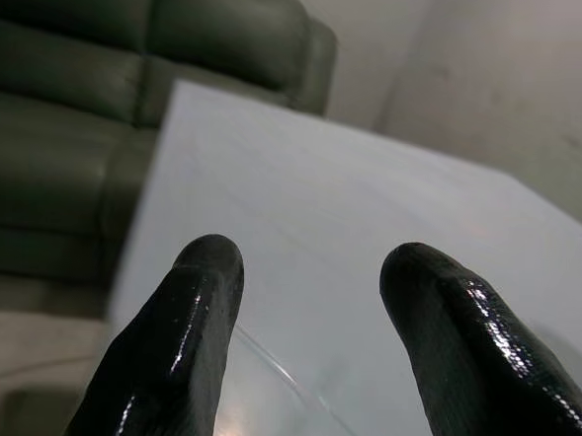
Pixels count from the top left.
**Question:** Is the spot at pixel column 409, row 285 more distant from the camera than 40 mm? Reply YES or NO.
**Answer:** YES

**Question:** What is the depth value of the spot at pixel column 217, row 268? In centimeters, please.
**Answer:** approx. 8.2 cm

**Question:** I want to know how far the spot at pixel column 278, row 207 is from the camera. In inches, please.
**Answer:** approx. 14.9 in

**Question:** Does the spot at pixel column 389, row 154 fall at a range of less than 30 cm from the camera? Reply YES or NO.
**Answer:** NO

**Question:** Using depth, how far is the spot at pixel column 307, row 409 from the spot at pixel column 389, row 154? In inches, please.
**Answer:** approx. 24.8 in

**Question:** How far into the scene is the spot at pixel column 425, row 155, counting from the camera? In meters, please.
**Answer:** approx. 0.810 m

